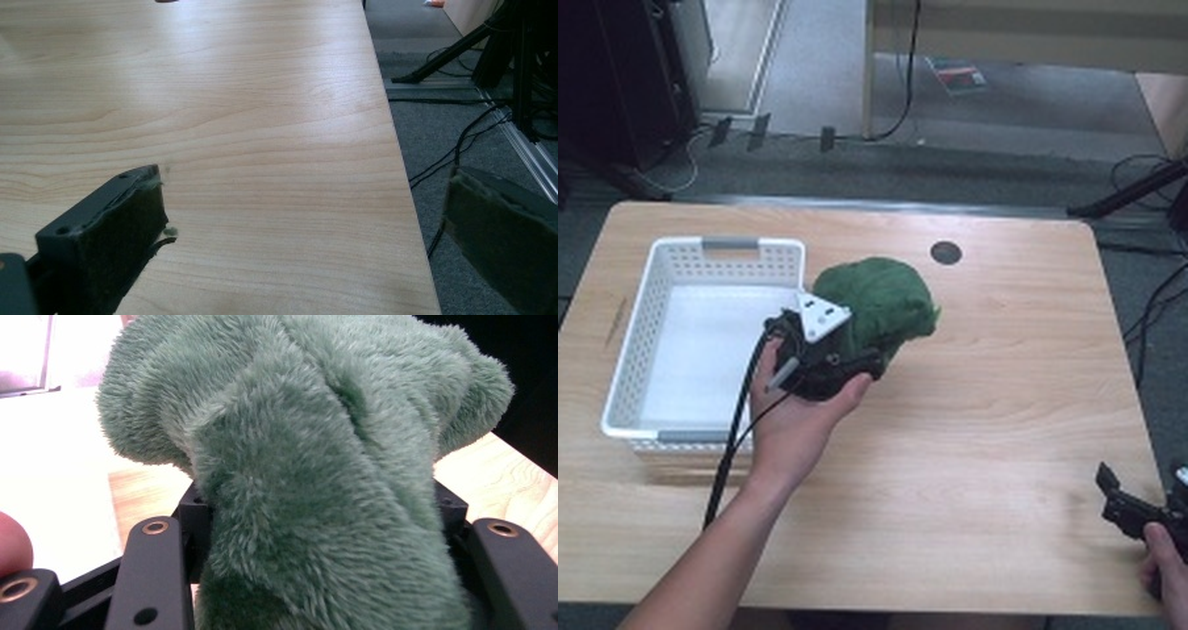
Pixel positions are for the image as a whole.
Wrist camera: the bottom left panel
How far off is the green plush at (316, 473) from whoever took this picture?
around 64 mm
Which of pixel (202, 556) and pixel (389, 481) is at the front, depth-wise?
pixel (389, 481)
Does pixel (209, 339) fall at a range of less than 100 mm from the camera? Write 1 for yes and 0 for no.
1
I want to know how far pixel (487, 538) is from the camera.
around 70 mm
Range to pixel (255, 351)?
around 72 mm
